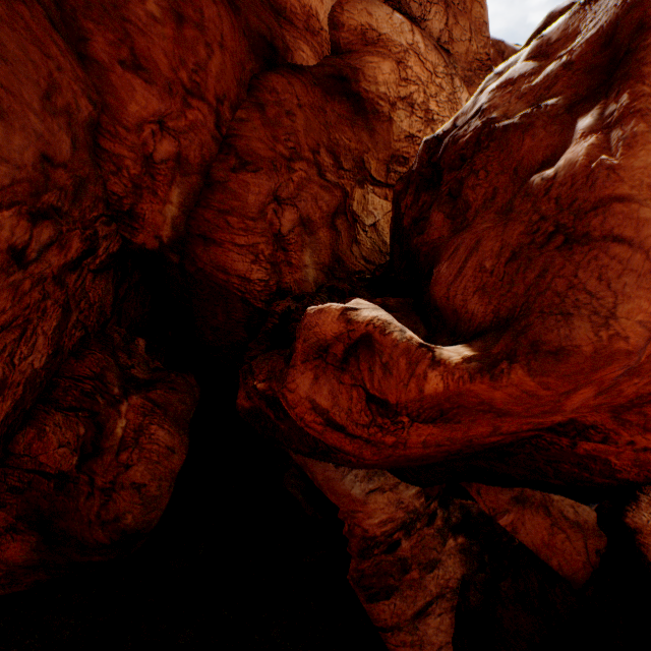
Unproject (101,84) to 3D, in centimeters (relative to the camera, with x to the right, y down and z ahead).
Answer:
(-739, -792, 1072)

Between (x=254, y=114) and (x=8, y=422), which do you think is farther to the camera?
(x=254, y=114)

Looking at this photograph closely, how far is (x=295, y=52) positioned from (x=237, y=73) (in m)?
2.67

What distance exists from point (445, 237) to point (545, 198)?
2.10 m

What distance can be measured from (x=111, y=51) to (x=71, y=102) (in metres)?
2.35

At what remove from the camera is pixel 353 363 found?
6.16 m

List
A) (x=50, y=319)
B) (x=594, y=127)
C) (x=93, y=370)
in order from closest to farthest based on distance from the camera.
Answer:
(x=594, y=127)
(x=50, y=319)
(x=93, y=370)

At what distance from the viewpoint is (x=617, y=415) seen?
568cm

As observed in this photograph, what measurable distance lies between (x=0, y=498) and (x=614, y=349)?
1547 cm

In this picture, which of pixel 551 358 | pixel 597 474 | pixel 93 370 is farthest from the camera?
pixel 93 370

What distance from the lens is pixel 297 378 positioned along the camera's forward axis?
706 cm

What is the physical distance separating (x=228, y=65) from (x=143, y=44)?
2.72 metres

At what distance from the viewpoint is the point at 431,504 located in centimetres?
1197

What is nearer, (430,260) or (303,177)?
(430,260)

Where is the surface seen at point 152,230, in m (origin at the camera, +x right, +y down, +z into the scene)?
(-7.14, -3.91, 13.40)

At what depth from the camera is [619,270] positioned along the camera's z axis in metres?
3.85

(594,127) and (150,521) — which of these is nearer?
(594,127)

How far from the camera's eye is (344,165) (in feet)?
44.1

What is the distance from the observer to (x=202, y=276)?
14195 millimetres

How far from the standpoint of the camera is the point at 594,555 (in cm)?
881

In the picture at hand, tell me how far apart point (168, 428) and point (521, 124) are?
14077 millimetres

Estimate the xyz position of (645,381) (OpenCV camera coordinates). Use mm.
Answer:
(4722, 833, 4805)

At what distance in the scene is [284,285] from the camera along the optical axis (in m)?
13.6
